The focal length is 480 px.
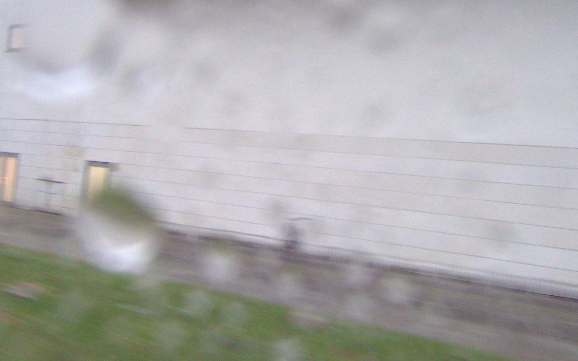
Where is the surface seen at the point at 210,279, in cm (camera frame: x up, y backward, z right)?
(-172, -858, -141)

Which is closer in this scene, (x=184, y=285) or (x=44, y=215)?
(x=184, y=285)

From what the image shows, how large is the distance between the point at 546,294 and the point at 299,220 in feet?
21.8

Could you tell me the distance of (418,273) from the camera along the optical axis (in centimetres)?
1221

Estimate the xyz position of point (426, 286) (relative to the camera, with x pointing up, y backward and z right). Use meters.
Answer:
(-2.26, -10.52, 3.05)

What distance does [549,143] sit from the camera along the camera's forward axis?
1164 centimetres

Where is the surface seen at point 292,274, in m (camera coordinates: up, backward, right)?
(-1.96, -10.28, 0.08)

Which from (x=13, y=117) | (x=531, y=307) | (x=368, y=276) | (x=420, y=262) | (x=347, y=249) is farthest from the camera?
(x=13, y=117)

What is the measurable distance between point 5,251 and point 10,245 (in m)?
0.73

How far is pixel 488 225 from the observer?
39.4 feet

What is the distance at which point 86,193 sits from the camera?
716 inches

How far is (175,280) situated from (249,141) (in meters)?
8.77

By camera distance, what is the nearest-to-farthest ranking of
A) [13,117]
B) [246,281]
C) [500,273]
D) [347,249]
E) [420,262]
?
1. [246,281]
2. [500,273]
3. [420,262]
4. [347,249]
5. [13,117]

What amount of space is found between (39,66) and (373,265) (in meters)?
15.9

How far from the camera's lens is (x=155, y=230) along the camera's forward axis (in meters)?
16.1

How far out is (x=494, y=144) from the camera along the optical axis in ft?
39.9

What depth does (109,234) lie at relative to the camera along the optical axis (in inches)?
559

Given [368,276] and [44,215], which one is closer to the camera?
[368,276]

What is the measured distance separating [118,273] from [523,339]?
5.92 metres

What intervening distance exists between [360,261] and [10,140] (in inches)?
631

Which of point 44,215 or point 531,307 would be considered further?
point 44,215

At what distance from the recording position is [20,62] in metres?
20.6

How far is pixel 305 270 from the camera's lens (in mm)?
11123
